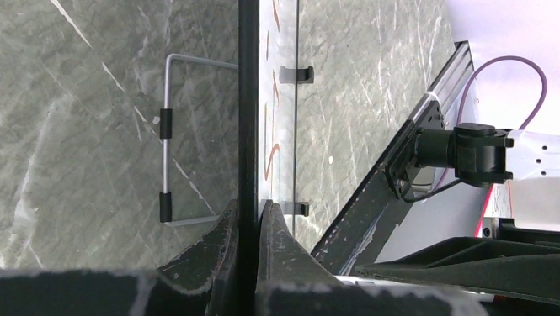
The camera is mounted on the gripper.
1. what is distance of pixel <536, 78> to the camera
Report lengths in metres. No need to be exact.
0.73 m
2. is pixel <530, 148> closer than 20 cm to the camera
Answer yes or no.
no
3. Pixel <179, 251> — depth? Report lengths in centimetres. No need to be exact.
34 cm
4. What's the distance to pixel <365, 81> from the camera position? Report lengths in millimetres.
525 mm
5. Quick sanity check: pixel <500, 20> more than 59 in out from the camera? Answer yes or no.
no
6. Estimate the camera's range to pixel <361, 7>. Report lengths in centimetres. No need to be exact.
51 cm
